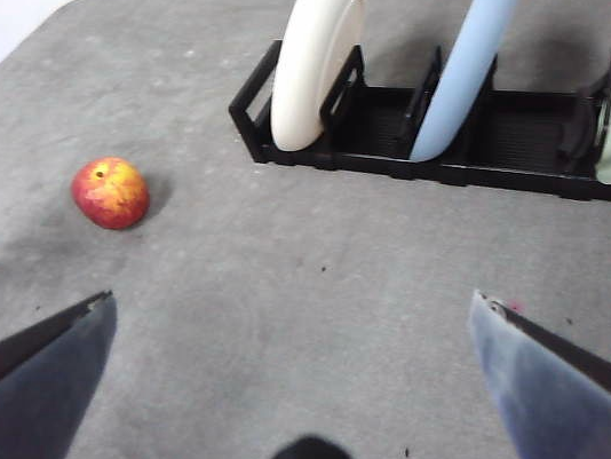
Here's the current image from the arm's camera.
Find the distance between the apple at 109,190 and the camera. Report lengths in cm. 52.3 cm.
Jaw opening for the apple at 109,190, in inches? 3.1 in.
